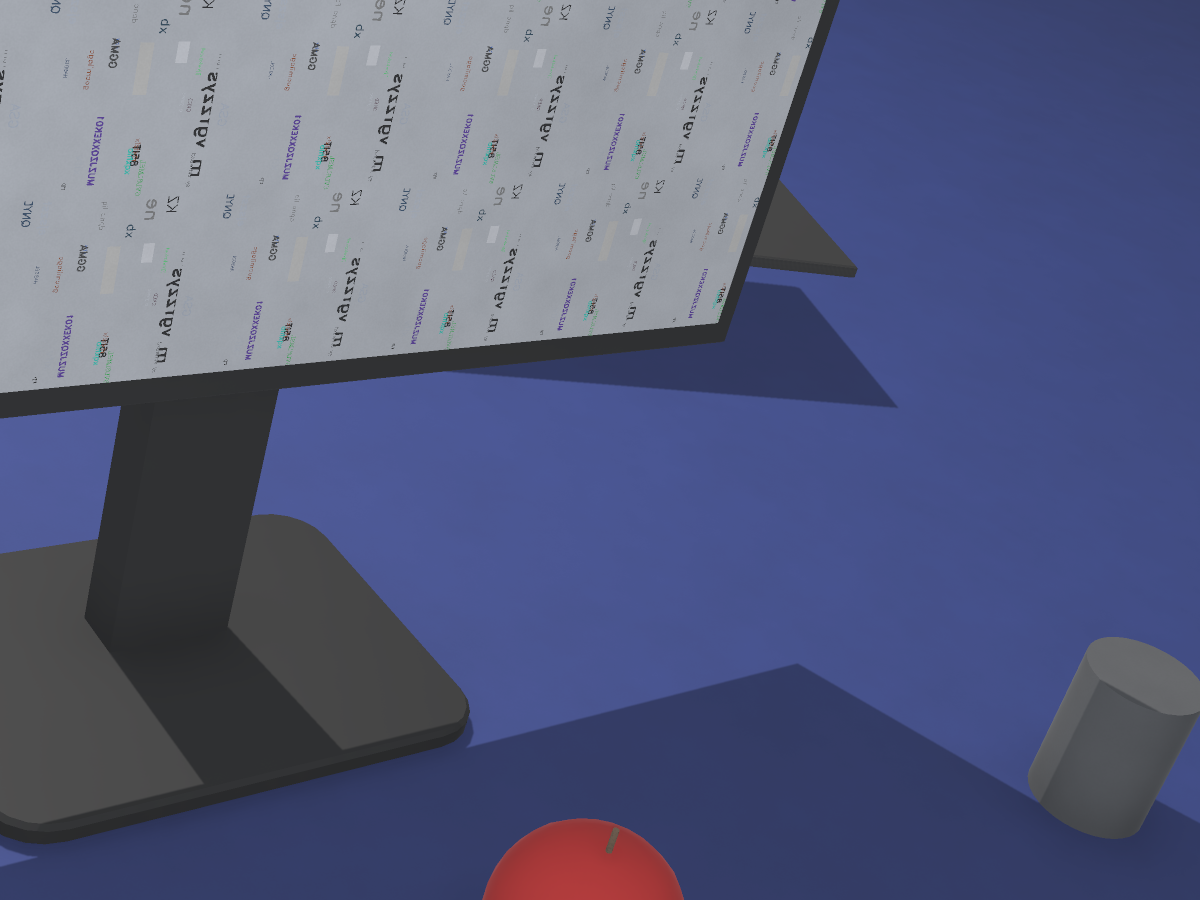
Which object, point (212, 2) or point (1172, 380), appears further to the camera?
point (1172, 380)

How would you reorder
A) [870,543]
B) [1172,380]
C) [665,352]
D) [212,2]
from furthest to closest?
[1172,380]
[665,352]
[870,543]
[212,2]

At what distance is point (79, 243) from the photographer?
687mm

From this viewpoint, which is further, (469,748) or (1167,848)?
(1167,848)

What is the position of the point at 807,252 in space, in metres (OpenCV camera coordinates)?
(0.129, -0.123, 1.218)

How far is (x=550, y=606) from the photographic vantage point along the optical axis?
953 mm

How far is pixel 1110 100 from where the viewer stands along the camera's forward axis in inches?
80.55

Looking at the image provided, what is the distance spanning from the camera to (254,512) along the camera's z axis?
3.131 feet

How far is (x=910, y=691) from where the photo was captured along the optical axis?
38.36 inches

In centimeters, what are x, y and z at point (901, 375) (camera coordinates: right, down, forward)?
(20.0, -4.9, 130.1)

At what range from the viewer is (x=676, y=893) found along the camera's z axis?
2.323 ft

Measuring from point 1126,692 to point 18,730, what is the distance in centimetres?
47.9

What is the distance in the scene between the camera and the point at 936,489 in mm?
1172

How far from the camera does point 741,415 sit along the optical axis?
1.19m

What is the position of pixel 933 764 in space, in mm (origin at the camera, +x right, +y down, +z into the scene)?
(158, 149, 926)

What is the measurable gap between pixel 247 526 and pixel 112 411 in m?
0.21

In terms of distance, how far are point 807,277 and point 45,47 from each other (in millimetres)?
833

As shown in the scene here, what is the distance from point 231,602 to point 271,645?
26 millimetres

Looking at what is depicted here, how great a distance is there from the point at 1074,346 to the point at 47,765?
90.0cm

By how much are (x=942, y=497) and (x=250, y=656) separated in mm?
484

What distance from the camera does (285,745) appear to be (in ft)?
2.61

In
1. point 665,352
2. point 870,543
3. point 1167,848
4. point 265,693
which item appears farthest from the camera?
point 665,352
